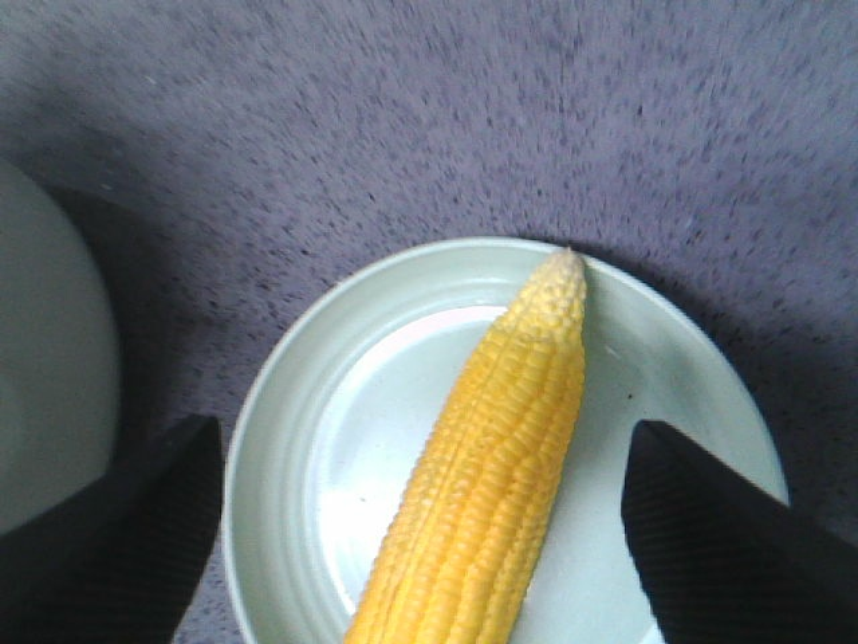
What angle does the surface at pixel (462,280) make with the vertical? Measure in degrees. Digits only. 61
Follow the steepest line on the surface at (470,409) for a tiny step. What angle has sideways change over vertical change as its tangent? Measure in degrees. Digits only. 65
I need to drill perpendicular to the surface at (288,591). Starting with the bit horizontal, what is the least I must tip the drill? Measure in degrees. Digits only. 49
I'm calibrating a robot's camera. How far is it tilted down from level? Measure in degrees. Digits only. 73
